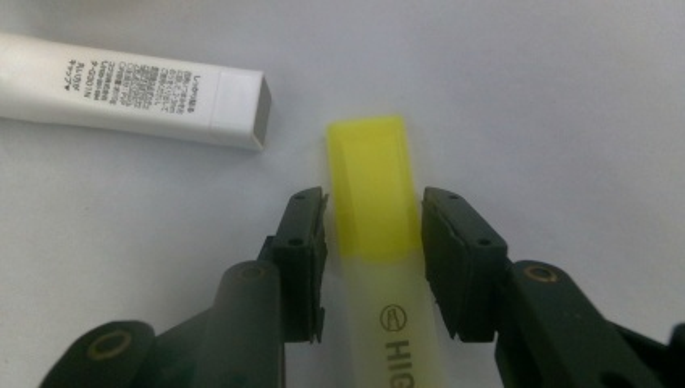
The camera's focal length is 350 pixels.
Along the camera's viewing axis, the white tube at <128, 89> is 92 millimeters out.
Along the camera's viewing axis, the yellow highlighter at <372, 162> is 108 millimeters out.
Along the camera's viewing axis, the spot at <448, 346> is 107 millimeters out.
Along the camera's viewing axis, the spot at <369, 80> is 116 millimeters out.
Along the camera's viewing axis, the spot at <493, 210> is 112 millimeters out.
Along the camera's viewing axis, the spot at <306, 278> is 70 millimeters out.
